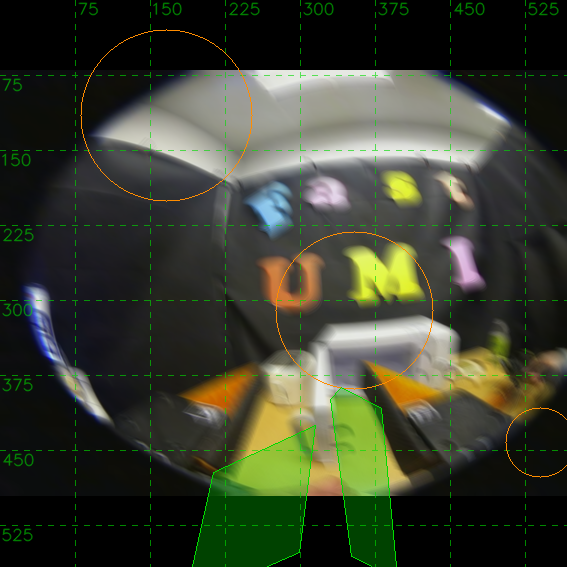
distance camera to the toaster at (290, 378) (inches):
18.3
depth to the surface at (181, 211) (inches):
33.1
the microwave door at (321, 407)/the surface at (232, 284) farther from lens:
surface at (232, 284)
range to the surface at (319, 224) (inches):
37.4
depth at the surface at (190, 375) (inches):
29.3
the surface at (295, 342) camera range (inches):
35.3
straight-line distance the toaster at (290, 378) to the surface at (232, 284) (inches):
26.7
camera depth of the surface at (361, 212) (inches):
34.6
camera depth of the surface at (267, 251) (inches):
39.9
